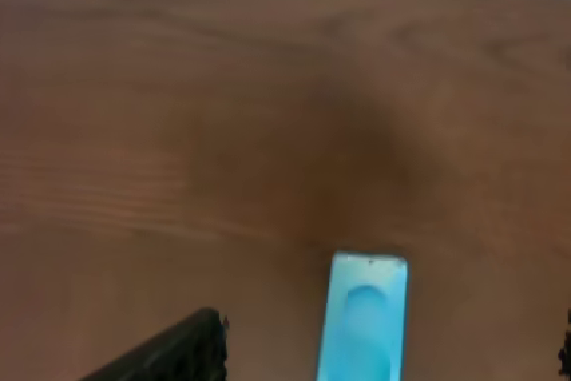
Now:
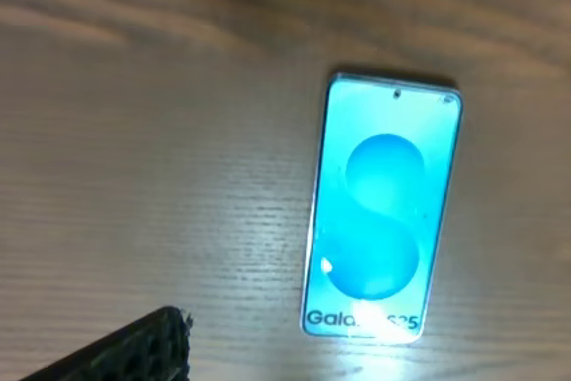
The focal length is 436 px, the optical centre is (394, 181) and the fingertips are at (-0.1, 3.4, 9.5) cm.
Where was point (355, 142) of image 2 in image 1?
[347, 291]
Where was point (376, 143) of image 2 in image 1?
[360, 292]
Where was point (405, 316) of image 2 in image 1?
out of view
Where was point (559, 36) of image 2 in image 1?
[462, 229]
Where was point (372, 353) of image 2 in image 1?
out of view
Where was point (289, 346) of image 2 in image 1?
out of view
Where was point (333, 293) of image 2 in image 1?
out of view
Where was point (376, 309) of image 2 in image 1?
out of view
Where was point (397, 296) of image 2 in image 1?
out of view
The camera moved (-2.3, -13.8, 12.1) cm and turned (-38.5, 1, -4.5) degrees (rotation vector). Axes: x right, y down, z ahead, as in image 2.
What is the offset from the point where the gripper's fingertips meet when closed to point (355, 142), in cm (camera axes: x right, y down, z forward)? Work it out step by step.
Match in image 1: (347, 291)
Lens distortion: small
Without the rotation = (347, 291) rotated by (38.5, -1, 4.5) degrees = (339, -21)
Disparity in y = -21 - 142 = -163 px
Pixels from centre = -21 - 181 = -202 px
Depth = (focal length * move down - pixels from centre * move ahead) / disparity = (436 * (-13.8) - (-202) * 12.1) / (-163) = (-6016.8 - (-2444.2)) / (-163) = -3572.6 / (-163) = 21.9 cm
Right of the camera = (x - centre x) * depth / focal length = (355 - 394) * 21.9 / 436 = -2.0 cm
Down from the camera = (y - centre y) * depth / focal length = (142 - 181) * 21.9 / 436 = -2.0 cm
Offset = (right, down, depth) - fingertips = (-2.0, -2.0, 21.9) - (-0.1, 3.4, 9.5) = (-1.9, -5.4, 12.4) cm
Would the fingertips close on that exact spot? no
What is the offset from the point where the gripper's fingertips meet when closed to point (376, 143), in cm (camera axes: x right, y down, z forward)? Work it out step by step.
Match in image 1: (360, 292)
Lens distortion: small
Without the rotation = (360, 292) rotated by (38.5, -1, 4.5) degrees = (353, -19)
Disparity in y = -19 - 143 = -162 px
Pixels from centre = -19 - 181 = -200 px
Depth = (focal length * move down - pixels from centre * move ahead) / disparity = (436 * (-13.8) - (-200) * 12.1) / (-162) = (-6016.8 - (-2420)) / (-162) = -3596.8 / (-162) = 22.2 cm
Right of the camera = (x - centre x) * depth / focal length = (376 - 394) * 22.2 / 436 = -0.9 cm
Down from the camera = (y - centre y) * depth / focal length = (143 - 181) * 22.2 / 436 = -1.9 cm
Offset = (right, down, depth) - fingertips = (-0.9, -1.9, 22.2) - (-0.1, 3.4, 9.5) = (-0.8, -5.3, 12.7) cm
Would the fingertips close on that exact spot? no
